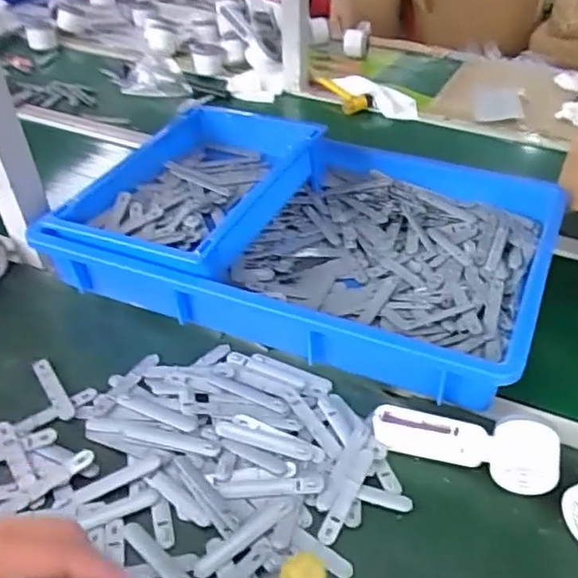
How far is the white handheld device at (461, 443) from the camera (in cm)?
56.9
